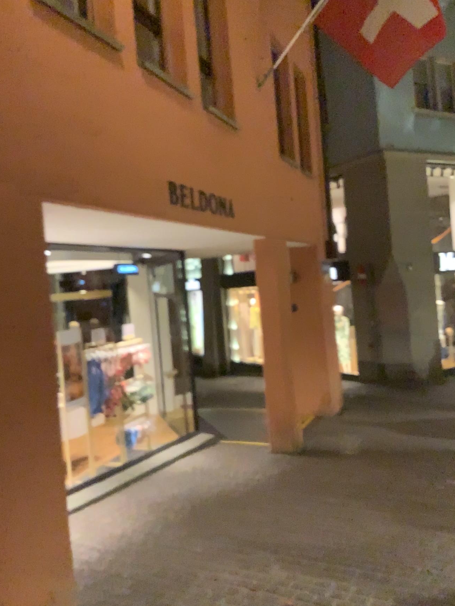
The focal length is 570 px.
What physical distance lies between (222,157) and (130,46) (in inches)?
55.0

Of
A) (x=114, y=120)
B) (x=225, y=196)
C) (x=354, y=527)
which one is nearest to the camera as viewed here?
(x=114, y=120)

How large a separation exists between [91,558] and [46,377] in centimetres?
175

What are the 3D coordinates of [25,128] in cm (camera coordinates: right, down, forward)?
(-94, -82, 262)

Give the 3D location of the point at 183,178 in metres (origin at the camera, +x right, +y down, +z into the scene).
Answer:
(-0.33, -0.92, 4.16)

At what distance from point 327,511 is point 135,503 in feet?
5.23

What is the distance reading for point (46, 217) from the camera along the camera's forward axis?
9.27 feet

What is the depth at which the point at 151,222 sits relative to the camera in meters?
3.95

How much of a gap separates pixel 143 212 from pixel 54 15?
4.09ft

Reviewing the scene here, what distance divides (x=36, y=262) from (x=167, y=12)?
112 inches

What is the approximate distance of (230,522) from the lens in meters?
4.43

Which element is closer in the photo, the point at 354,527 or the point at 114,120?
the point at 114,120

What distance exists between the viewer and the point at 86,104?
3084mm

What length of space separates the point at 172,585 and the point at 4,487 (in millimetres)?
1516

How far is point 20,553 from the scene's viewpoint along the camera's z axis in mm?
2427

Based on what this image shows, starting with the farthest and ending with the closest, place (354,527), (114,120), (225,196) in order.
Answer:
(225,196) → (354,527) → (114,120)

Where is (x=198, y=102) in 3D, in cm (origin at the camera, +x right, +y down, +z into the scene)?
(-23, -165, 461)

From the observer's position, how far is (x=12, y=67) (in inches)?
100

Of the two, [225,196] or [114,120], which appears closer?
[114,120]

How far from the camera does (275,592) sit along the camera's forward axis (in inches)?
131

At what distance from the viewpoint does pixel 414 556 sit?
12.5ft

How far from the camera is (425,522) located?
4387 mm
